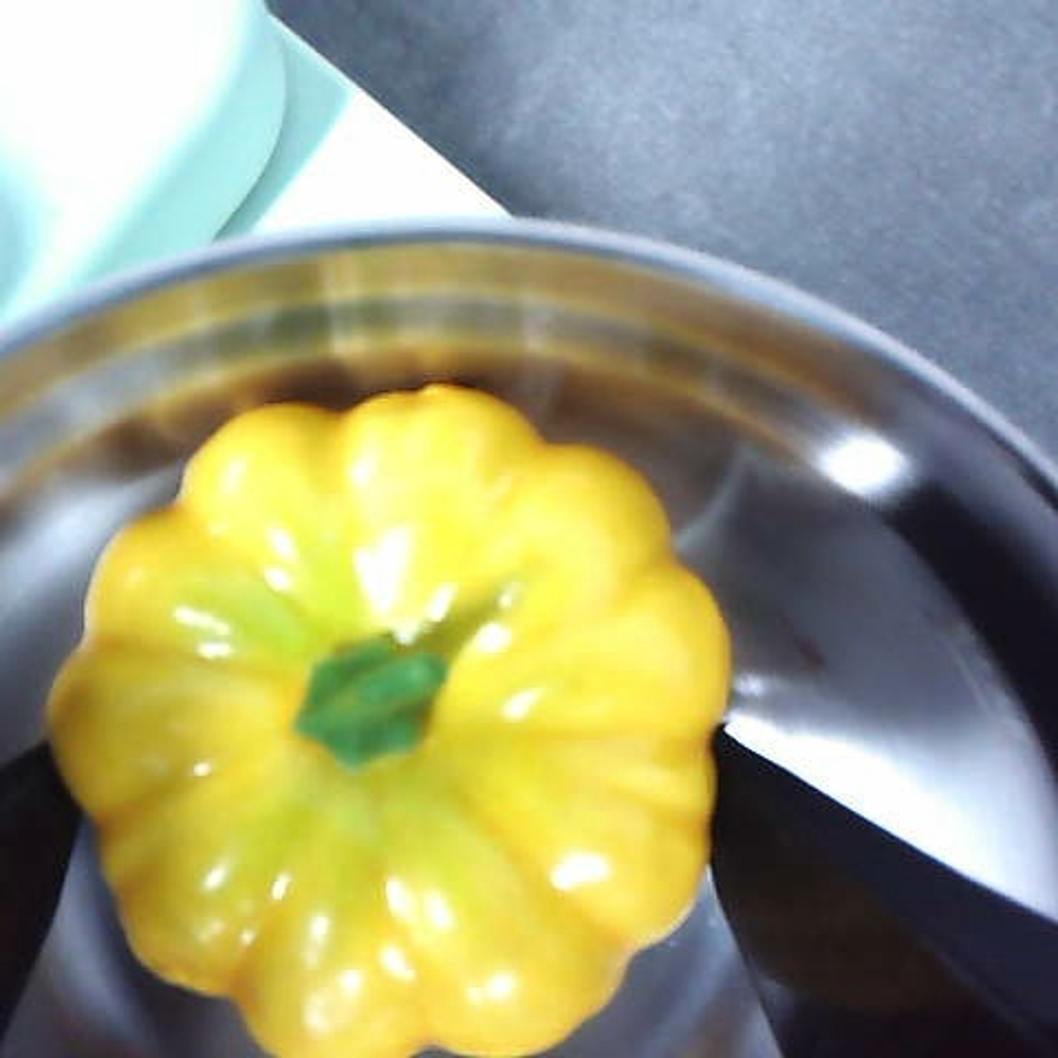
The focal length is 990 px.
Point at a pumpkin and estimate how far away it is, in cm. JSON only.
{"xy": [393, 715], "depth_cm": 10.7}
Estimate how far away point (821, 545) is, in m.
0.136
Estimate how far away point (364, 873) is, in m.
0.100
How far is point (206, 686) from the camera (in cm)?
10.8
